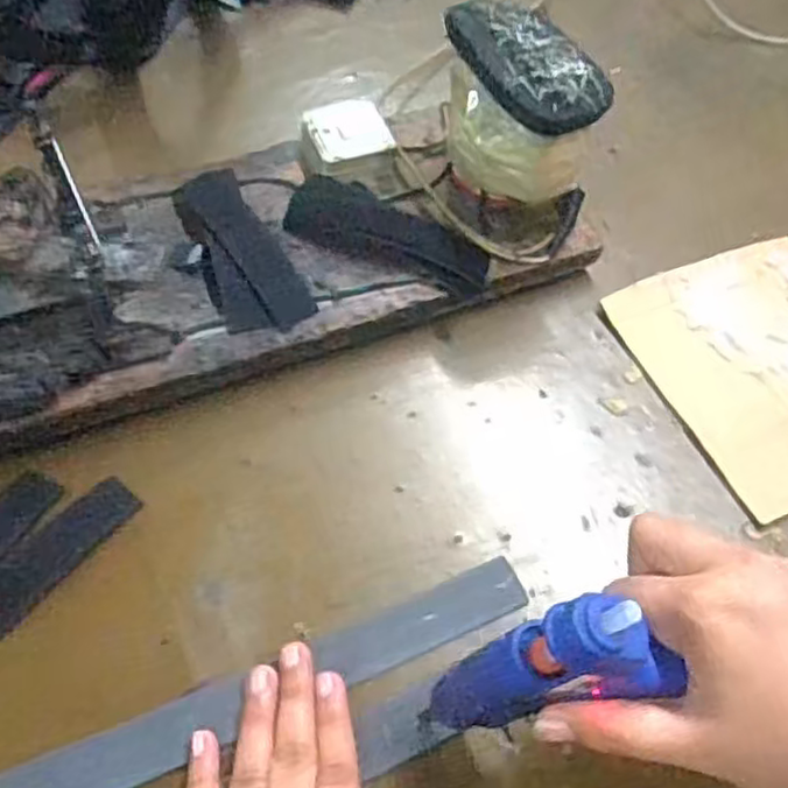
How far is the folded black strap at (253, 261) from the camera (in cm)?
43.7
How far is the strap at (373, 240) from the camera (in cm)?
44.2
